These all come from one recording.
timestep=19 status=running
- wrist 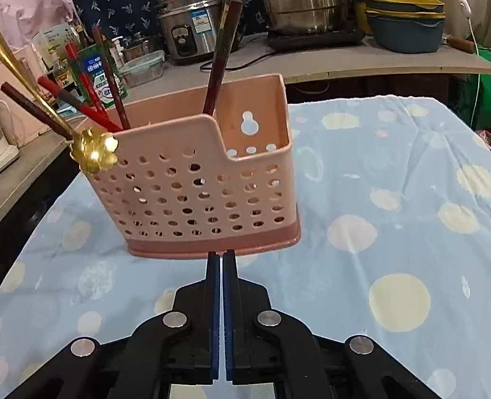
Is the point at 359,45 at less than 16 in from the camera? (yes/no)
no
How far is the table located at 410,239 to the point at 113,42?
47.6 in
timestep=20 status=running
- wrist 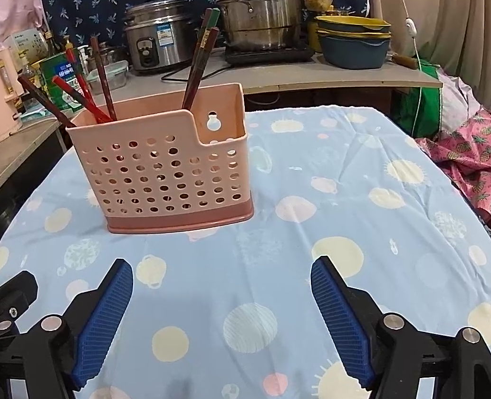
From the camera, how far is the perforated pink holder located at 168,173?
11.4 in
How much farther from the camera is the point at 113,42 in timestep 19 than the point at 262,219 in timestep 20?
25.3 in
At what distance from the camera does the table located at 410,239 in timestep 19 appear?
9.5 in
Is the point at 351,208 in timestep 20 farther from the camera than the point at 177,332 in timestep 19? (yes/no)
yes
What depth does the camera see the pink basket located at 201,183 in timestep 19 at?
9.1 in
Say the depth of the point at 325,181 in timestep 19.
13.0 in
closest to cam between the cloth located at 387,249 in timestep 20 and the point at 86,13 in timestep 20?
the cloth located at 387,249 in timestep 20
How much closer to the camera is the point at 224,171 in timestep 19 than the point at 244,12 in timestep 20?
20.3 in
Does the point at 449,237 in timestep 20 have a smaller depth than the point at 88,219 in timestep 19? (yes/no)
yes
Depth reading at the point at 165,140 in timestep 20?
10.5 in
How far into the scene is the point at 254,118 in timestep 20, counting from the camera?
22.4 in
